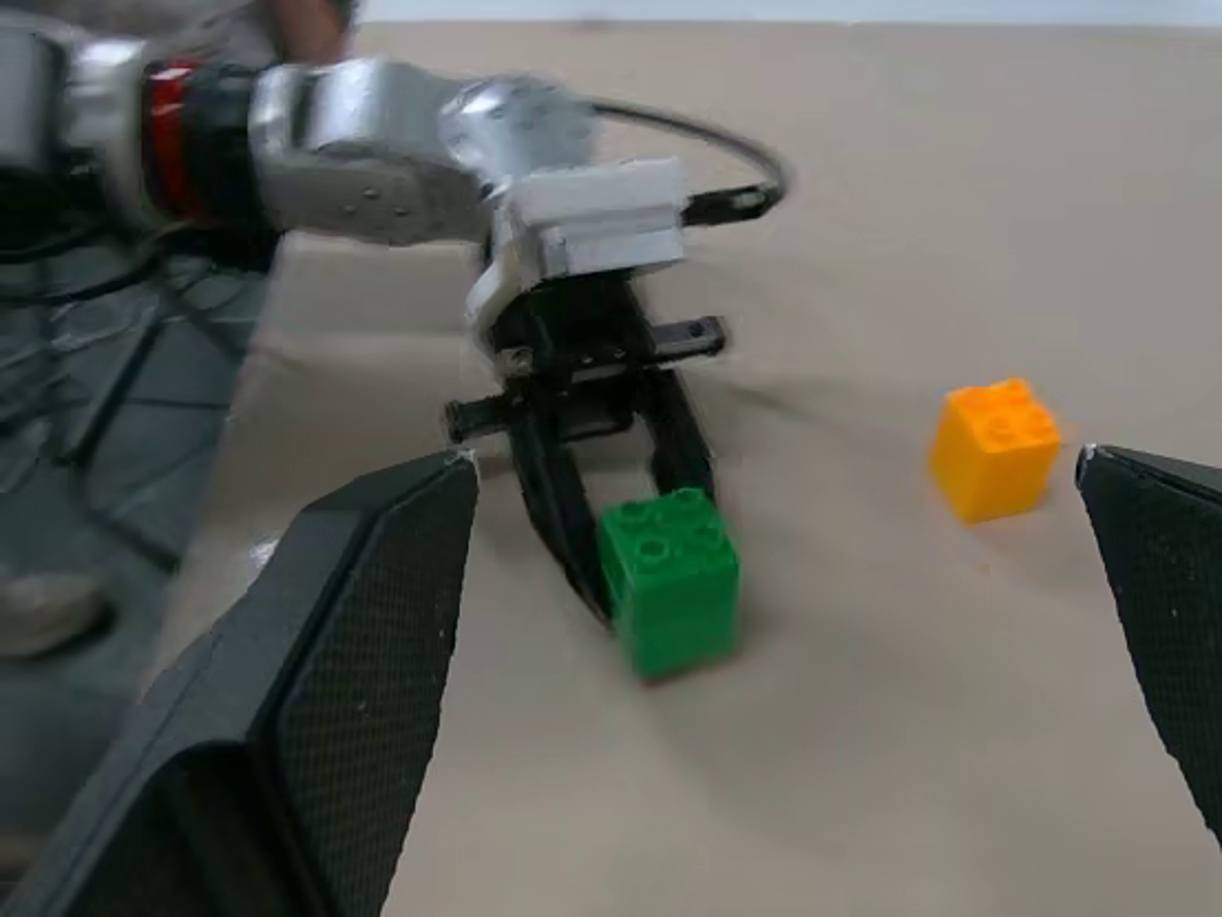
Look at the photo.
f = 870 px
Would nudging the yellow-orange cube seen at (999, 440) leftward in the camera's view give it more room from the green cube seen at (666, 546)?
no

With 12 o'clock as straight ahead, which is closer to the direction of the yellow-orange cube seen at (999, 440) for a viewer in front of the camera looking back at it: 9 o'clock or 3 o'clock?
9 o'clock

